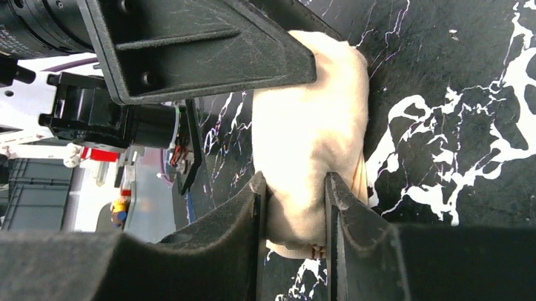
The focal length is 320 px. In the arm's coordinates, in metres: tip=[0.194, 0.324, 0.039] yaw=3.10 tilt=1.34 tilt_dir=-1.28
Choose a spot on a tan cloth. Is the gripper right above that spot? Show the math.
Tan cloth: pixel (308, 115)
Spot straight below the gripper: (346, 184)
Offset right in the image ~ 0.018 m, ignoring height (the point only appears left of the landing spot because of the viewpoint)
Offset up in the image ~ 0.024 m
Image right, in the arm's axes = (cos(yaw), sin(yaw)) = (cos(3.10), sin(3.10)) = (-0.999, 0.042)
Image up, in the arm's axes = (-sin(yaw), cos(yaw)) = (-0.042, -0.999)
Move = offset right * image right + offset up * image up = 0.018 * (-0.999, 0.042) + 0.024 * (-0.042, -0.999) = (-0.019, -0.023) m
Target = tip + move = (0.194, 0.324) + (-0.019, -0.023) = (0.175, 0.301) m
Length of the move = sqrt((-0.019)**2 + (-0.023)**2) = 0.030 m
Lined up (within 0.02 m)? 0.030 >= 0.02, so no
